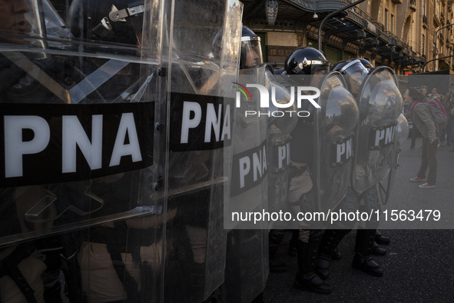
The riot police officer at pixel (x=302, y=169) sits 4.0m from the camera.
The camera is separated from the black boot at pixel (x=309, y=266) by 4.1m.
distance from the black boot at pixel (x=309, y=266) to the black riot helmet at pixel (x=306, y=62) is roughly 1.5m
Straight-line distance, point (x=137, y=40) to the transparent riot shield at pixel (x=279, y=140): 1.5m.
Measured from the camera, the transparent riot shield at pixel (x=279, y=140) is 3.8m away.
